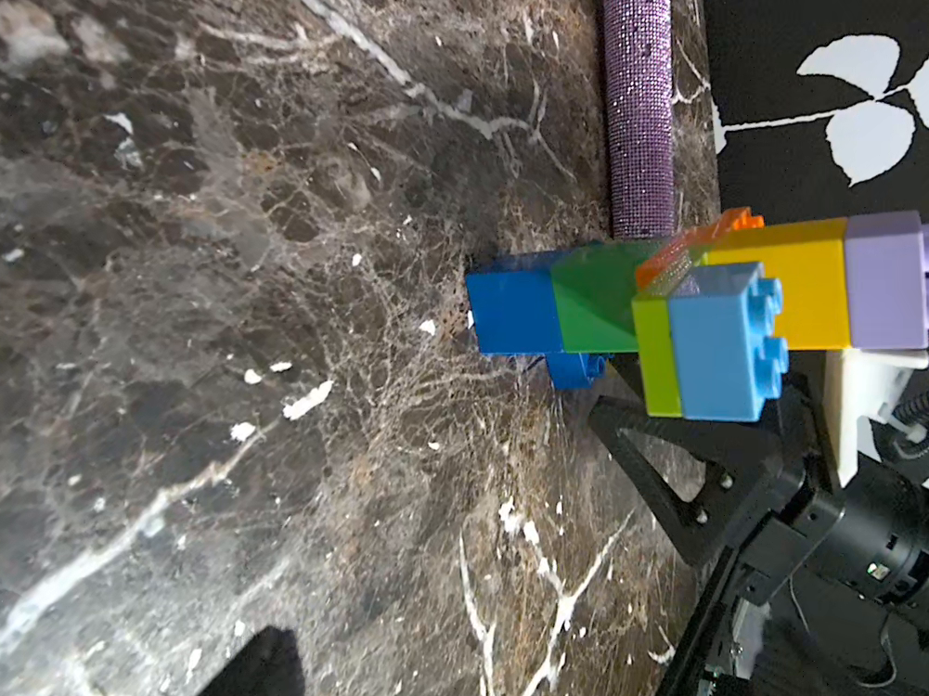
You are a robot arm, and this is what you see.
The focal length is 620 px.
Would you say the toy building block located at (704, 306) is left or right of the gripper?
right
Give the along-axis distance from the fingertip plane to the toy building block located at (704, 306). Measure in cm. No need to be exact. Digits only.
8
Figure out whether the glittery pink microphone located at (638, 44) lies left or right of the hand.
right
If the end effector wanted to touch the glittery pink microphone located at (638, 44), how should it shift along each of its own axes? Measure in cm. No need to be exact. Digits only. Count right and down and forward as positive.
[7, -5, 33]
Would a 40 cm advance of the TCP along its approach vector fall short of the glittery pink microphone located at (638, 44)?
No.
